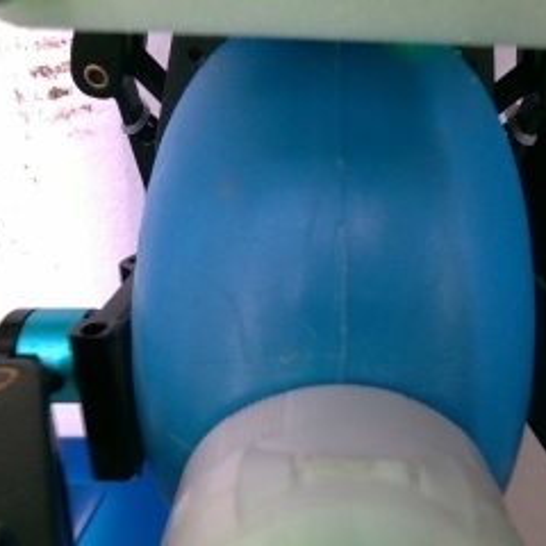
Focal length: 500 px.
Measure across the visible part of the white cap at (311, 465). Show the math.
Physical size ≈ 3.6 cm
Edge pixels: (187, 465), (485, 465)
Size in pixels = 485 - 187 = 298 px
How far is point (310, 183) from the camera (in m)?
0.067
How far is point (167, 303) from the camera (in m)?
0.071
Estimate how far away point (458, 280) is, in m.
0.067
